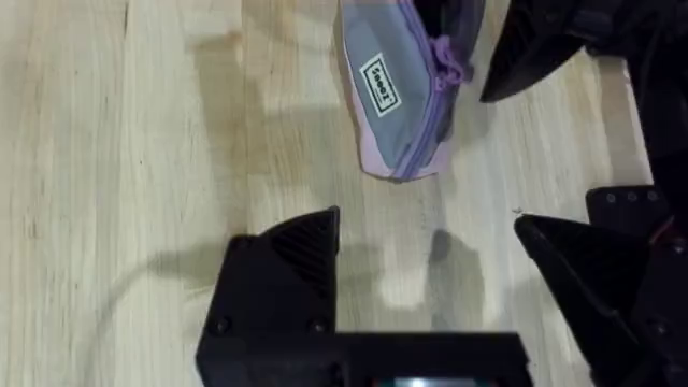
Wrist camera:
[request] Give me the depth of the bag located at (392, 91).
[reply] Approx. 27.1cm
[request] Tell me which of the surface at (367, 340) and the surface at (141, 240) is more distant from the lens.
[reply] The surface at (141, 240)
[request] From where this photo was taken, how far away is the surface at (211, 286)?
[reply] Approx. 28.5cm
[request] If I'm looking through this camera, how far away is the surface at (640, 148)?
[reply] Approx. 36.0cm
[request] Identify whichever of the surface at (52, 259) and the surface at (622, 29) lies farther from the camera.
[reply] The surface at (622, 29)
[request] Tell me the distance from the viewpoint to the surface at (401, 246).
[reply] Approx. 31.1cm
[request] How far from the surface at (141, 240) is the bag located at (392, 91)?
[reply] Approx. 21.0cm
